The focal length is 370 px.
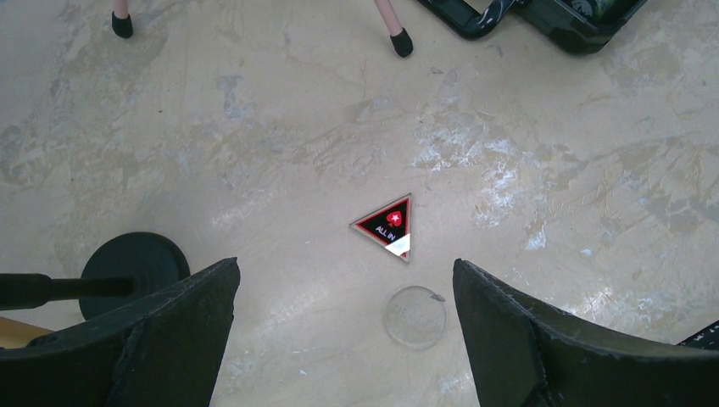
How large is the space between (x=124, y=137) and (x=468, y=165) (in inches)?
14.84

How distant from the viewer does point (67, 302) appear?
372 mm

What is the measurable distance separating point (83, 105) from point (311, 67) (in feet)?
0.875

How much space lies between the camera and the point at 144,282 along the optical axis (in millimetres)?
354

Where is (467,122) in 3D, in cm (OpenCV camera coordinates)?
(10.7, -8.8, 38.0)

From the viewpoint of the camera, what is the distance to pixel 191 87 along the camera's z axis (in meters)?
0.408

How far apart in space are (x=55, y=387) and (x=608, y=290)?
0.401 m

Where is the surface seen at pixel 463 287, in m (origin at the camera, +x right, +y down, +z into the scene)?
(0.036, 0.029, 0.134)

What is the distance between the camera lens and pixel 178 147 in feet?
1.298

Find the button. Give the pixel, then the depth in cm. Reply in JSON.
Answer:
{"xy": [389, 224], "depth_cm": 36.2}

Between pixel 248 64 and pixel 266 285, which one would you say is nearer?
pixel 266 285

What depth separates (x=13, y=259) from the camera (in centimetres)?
38.5

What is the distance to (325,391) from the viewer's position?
0.341 metres

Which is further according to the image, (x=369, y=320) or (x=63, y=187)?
(x=63, y=187)

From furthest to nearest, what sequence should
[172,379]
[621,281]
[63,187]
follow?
[63,187] → [621,281] → [172,379]

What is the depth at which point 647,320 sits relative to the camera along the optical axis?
33.4 cm

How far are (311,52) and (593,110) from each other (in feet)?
1.009

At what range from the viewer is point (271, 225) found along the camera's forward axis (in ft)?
1.225
